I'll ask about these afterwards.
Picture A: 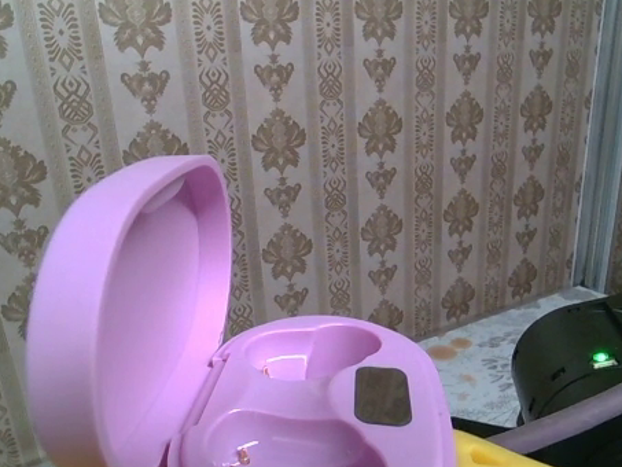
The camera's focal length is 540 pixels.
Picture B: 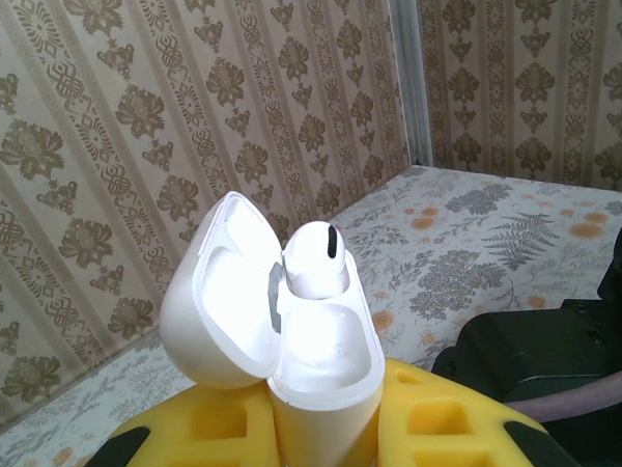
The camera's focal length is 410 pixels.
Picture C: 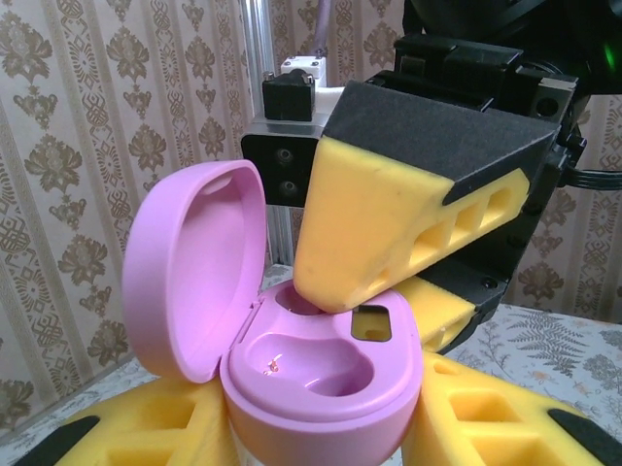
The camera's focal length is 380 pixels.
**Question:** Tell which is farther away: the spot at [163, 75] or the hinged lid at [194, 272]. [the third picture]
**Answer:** the spot at [163, 75]

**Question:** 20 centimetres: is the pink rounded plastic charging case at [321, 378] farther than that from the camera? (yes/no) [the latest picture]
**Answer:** no

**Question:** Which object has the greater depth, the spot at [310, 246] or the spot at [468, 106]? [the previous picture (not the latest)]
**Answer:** the spot at [468, 106]

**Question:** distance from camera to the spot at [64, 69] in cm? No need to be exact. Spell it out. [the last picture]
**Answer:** forty-eight centimetres

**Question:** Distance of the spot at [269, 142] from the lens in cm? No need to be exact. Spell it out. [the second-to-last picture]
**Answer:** seventy-one centimetres

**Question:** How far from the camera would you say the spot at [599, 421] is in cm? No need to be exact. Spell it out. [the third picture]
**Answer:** forty centimetres

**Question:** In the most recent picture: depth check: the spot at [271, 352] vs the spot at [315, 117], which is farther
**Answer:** the spot at [315, 117]

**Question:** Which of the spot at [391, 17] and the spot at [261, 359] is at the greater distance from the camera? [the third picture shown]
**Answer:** the spot at [391, 17]

